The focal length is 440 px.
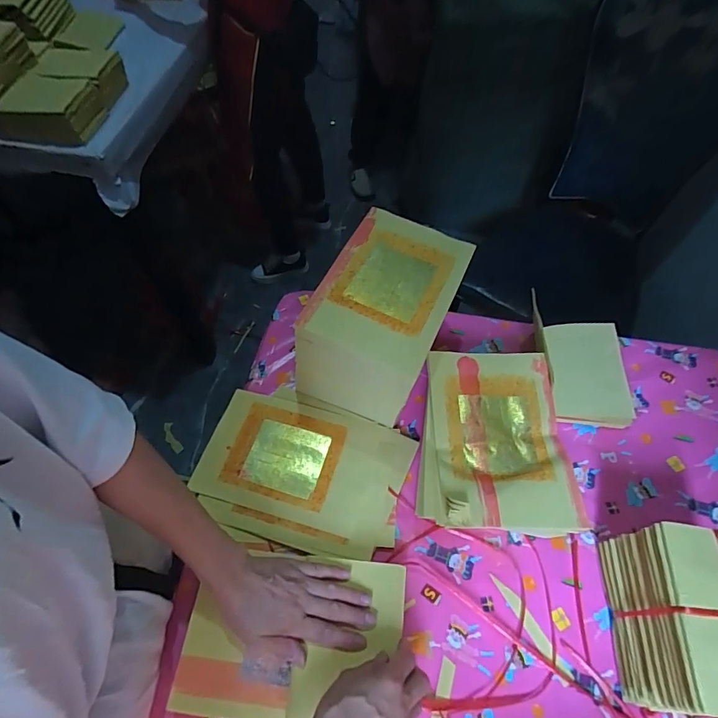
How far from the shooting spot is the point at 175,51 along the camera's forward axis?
1.084 meters

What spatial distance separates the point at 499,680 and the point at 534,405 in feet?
1.043

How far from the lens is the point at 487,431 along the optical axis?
54.6 centimetres

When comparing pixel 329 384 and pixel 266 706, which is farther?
pixel 329 384

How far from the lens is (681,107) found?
0.996m

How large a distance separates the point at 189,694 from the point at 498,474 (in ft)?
1.330

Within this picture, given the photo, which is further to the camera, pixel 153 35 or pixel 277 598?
pixel 153 35

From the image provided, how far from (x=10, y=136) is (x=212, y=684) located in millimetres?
1052

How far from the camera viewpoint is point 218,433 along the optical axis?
62.7cm

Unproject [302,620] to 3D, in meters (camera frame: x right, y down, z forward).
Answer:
(-0.060, 0.274, 0.458)

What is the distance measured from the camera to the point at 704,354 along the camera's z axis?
69.1cm

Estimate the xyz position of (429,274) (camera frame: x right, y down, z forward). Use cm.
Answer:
(9.2, -11.1, 57.2)

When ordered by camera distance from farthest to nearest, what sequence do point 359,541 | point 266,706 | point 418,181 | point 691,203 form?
point 418,181 → point 691,203 → point 359,541 → point 266,706

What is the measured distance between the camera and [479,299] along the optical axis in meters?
1.114

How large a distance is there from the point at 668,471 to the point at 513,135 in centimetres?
120.5

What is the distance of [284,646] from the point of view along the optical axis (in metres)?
0.451

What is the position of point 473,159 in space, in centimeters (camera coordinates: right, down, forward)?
(41.7, -72.7, 158.9)

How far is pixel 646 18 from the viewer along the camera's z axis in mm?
926

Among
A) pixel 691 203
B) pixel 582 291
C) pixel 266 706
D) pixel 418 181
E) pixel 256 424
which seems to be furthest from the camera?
pixel 418 181

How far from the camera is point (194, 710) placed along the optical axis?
0.443 metres

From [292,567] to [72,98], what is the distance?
0.985 metres

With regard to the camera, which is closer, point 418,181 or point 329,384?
point 329,384

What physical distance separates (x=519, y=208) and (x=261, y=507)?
56.55 inches
